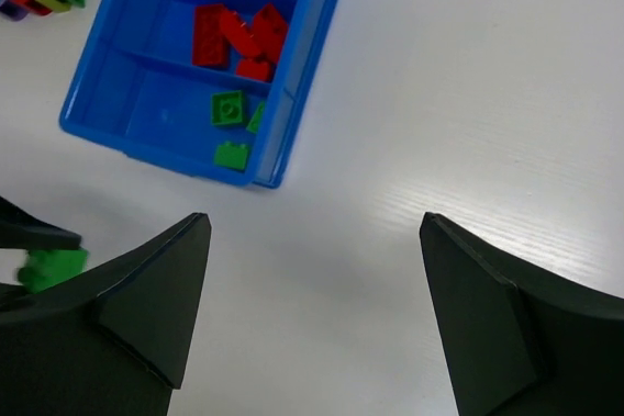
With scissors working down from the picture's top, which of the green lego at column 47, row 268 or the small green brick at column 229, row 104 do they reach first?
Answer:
The small green brick.
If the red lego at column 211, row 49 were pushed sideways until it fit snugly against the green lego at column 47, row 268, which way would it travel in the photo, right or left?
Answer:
Left.
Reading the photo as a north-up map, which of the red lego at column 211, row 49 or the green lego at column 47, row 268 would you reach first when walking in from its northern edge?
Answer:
The red lego.
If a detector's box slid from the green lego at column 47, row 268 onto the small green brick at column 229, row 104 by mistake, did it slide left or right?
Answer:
Right.
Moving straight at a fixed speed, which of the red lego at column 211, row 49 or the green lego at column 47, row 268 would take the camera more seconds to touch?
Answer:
The red lego.
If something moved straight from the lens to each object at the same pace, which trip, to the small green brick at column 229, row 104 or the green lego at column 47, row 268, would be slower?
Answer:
The small green brick.
